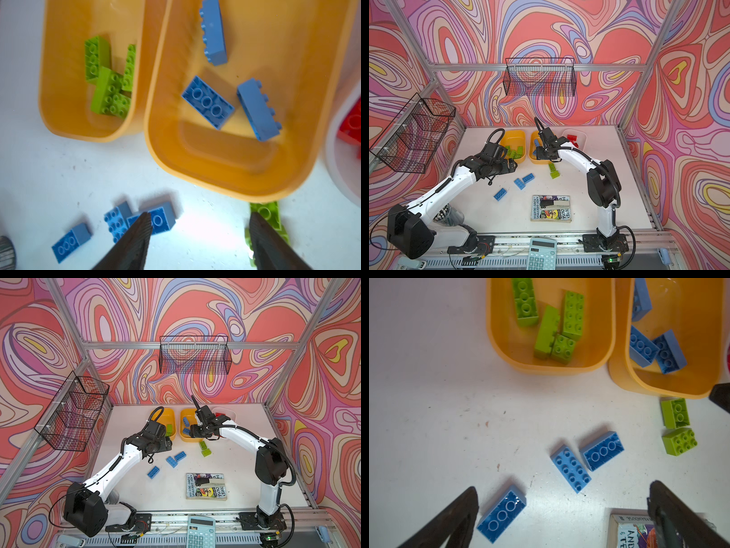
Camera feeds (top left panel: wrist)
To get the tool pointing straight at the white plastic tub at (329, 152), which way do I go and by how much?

right 4.1 inches, up 0.9 inches

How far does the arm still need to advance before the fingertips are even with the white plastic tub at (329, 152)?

1.5 inches

